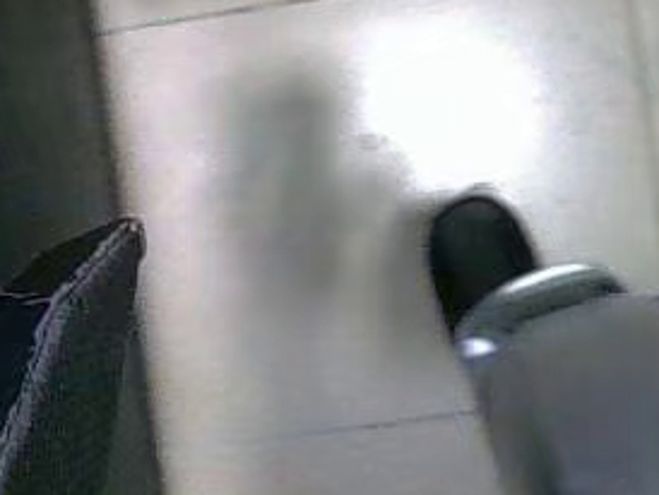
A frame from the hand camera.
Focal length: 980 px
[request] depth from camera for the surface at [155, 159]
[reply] 0.633 m
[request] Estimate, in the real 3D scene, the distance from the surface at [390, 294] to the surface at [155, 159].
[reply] 0.178 m
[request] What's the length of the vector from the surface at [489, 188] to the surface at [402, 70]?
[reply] 0.095 m
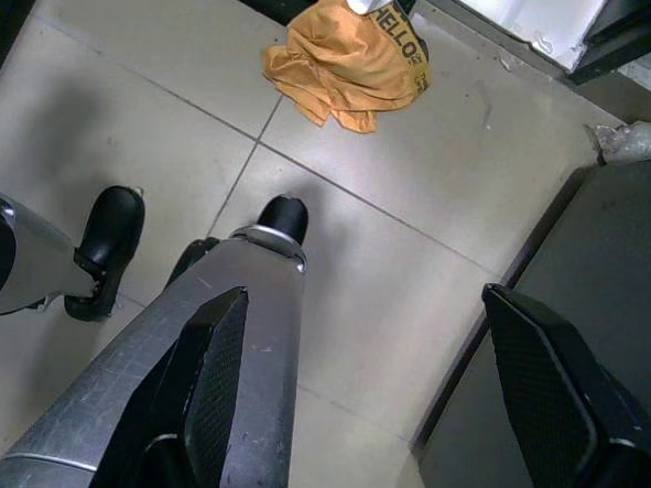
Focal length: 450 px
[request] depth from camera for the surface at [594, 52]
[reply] 0.553 m
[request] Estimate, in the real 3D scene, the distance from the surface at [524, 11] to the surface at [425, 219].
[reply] 0.298 m
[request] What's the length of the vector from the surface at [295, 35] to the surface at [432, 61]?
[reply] 0.194 m
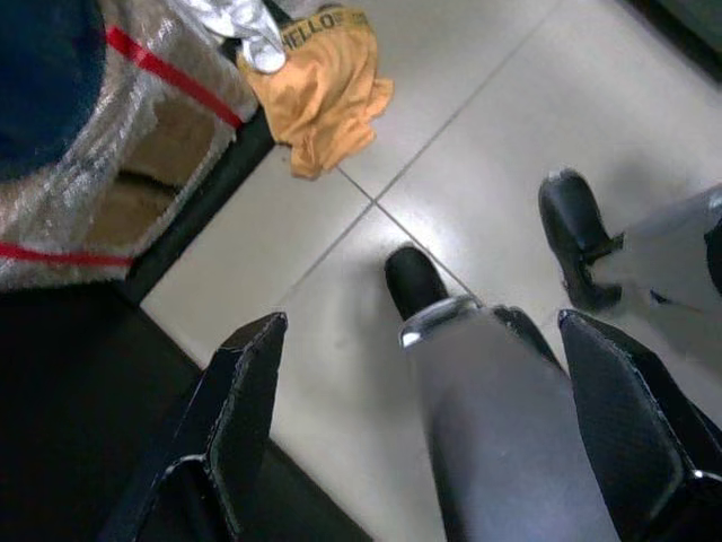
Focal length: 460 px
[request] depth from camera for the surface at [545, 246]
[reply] 0.618 m
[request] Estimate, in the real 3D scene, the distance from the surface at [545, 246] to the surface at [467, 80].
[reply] 0.249 m
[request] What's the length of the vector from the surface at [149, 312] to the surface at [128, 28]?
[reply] 0.395 m
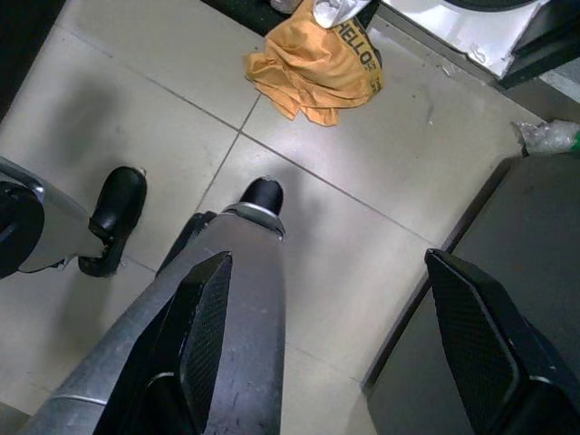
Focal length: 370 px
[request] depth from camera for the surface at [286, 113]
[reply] 0.613 m
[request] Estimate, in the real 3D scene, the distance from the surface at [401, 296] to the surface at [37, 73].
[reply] 0.720 m
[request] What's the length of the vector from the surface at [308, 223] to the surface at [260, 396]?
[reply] 0.520 m
